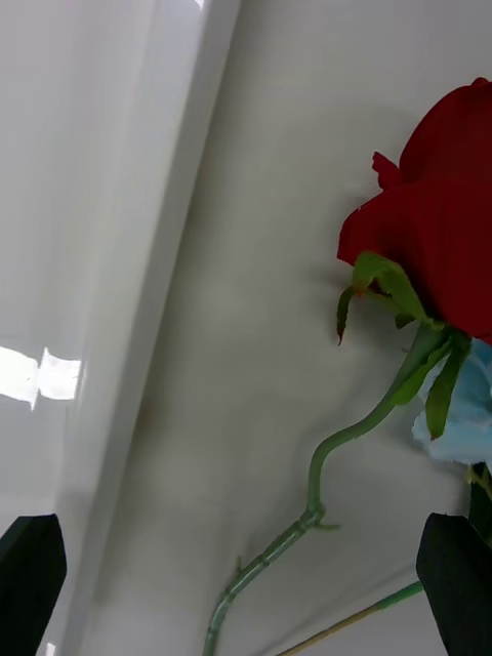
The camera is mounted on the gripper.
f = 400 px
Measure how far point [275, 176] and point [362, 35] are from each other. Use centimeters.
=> It's about 5.3 centimeters.
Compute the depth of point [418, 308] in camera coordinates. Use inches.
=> 4.5 inches from the camera.
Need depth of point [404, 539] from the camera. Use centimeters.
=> It's 19.4 centimeters away.
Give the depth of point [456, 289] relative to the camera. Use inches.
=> Close to 4.2 inches.
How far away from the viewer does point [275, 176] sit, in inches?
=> The camera is 5.7 inches from point [275, 176].
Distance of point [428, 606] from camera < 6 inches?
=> no
